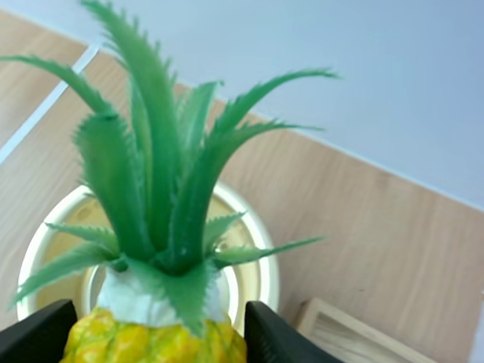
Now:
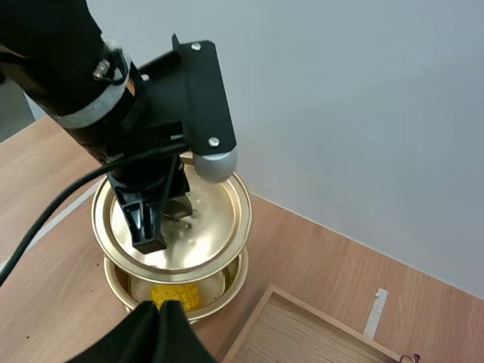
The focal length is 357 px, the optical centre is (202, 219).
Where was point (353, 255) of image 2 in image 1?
[443, 222]
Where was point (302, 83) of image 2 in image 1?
out of view
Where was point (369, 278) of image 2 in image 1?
[473, 262]
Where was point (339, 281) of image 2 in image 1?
[423, 271]
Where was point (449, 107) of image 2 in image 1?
out of view
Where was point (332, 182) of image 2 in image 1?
[429, 103]
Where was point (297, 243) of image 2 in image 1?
[350, 207]
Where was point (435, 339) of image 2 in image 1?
out of view
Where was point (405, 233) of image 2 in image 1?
out of view
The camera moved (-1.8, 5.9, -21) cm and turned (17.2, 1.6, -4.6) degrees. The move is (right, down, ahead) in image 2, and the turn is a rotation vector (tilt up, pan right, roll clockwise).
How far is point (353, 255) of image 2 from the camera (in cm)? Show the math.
Match in image 1: (443, 222)
Lens distortion: small
With the camera's turn undone = (443, 222) rotated by (-17.2, -1.6, 4.6) degrees = (437, 352)
Disparity in y = 352 - 255 = 97 px
Pixels from centre = 352 - 219 = 133 px
Depth = (focal length * move down - pixels from centre * move ahead) / disparity = (357 * 5.9 - 133 * (-21)) / 97 = (2106.3 - (-2793)) / 97 = 4899.3 / 97 = 50.5 cm
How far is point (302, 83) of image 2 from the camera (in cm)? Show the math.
Match in image 1: out of view, so can't triangulate
Estimated depth ~ 40.8 cm
